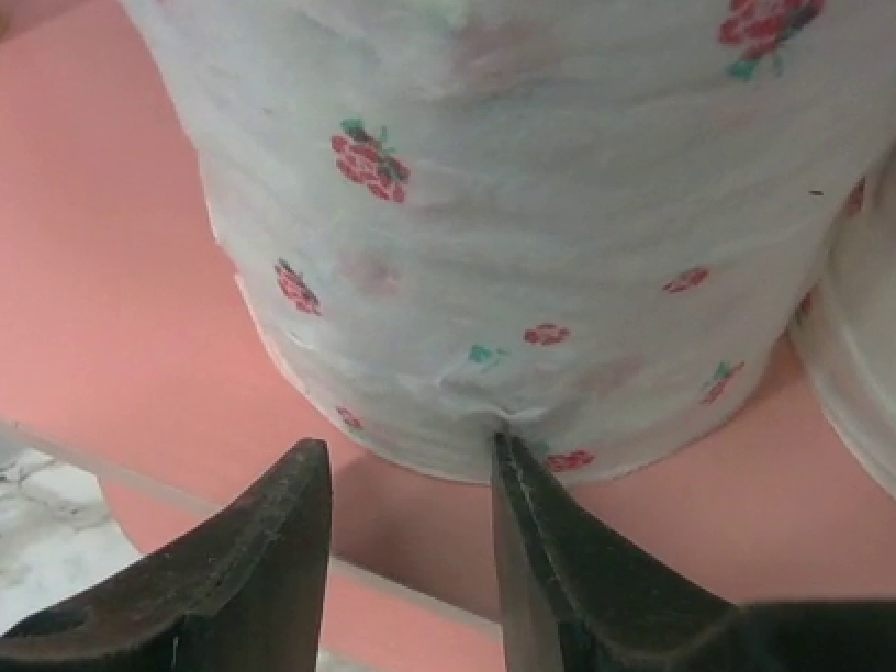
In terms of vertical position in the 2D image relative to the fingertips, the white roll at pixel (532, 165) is further up.
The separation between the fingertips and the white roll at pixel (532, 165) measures 7cm.
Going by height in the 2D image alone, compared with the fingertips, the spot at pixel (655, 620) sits lower.
